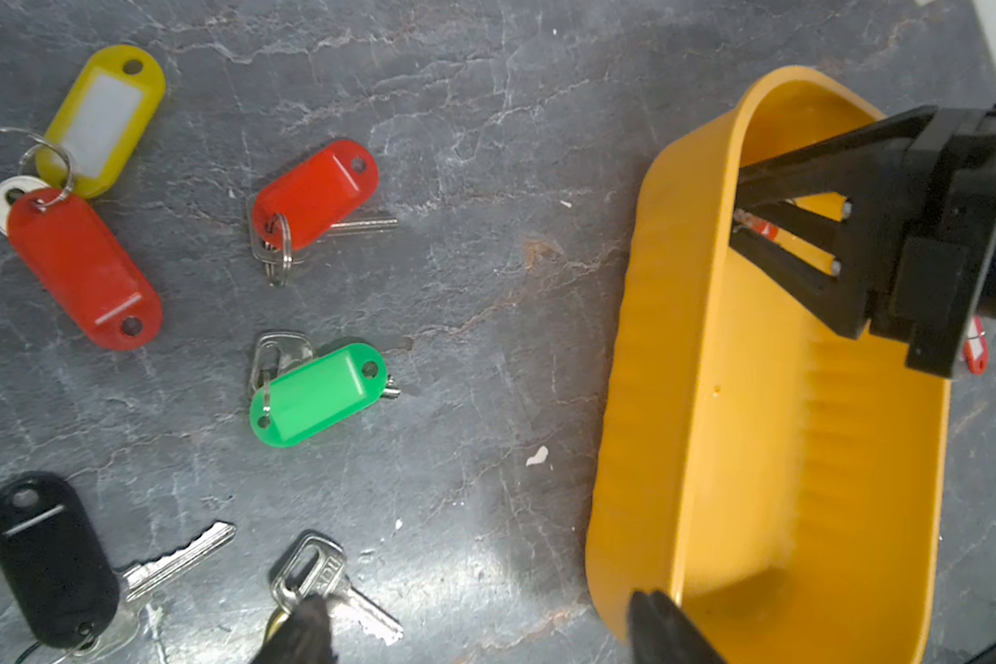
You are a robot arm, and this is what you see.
Seen from the wrist camera, if the arm fetches the black-tagged key at pixel 62,577 and brings it back to the gripper's starting point, is the trip back a move to the left? No
If the image is revealed gradually from the bottom up, which of the red-tagged key at pixel 67,246 or the black-tagged key at pixel 62,577 appears last? The red-tagged key
Could a small leftward step, from the camera's view, help line the gripper up with the yellow tag at pixel 116,94? Yes
Should a person facing the camera turn right to look at the black-tagged key at pixel 62,577? Yes
